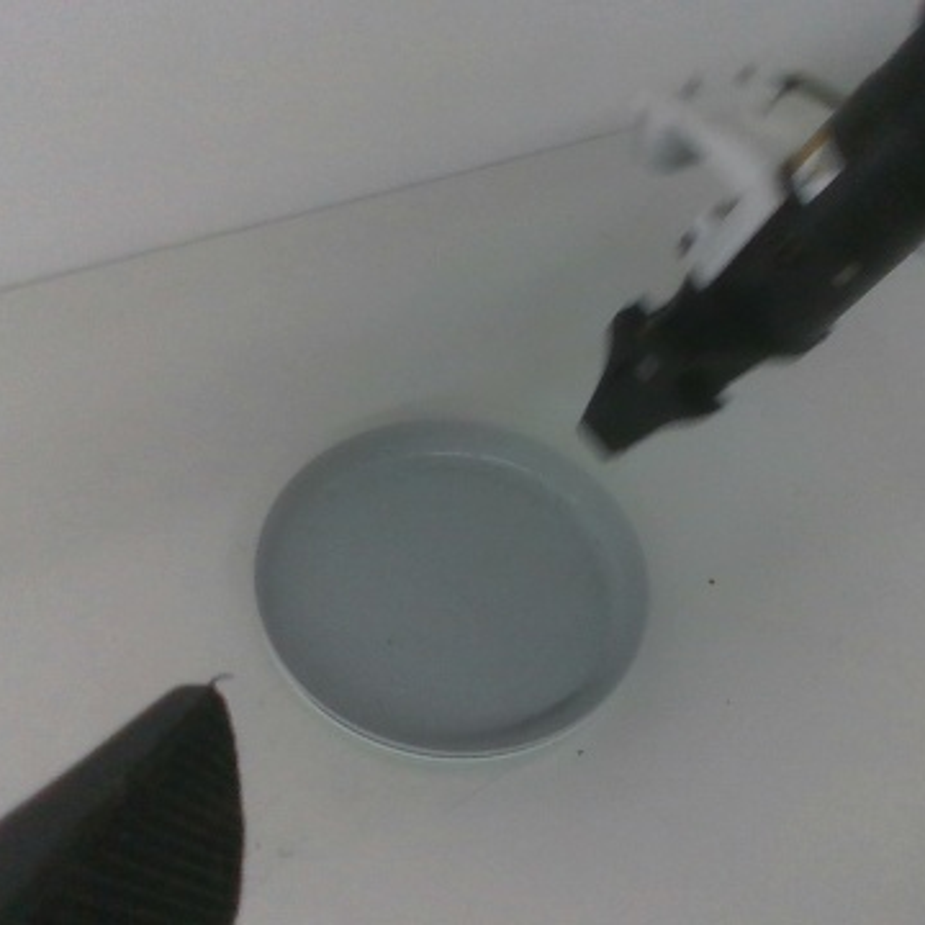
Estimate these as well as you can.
**Question:** Planning a pinch grasp: is the grey bowl at <448, 551> narrower than the 0.4 metres finger gap? (yes/no)
**Answer:** yes

**Question:** What's the depth of the grey bowl at <448, 551> in this frame? Use a full sentence.
**Answer:** The grey bowl at <448, 551> is at a depth of 0.597 metres.

